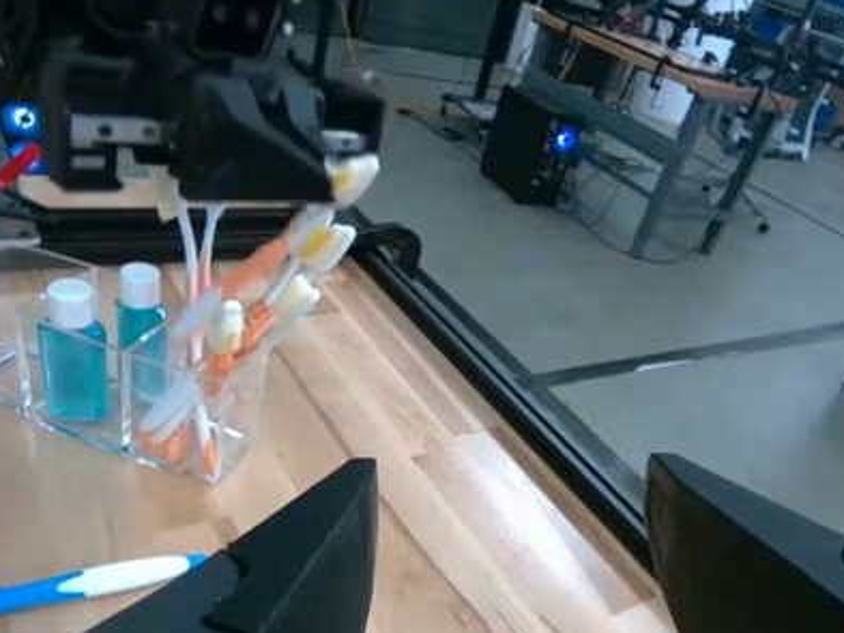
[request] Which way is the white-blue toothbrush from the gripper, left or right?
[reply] Left.
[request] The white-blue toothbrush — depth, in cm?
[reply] 33.8 cm.
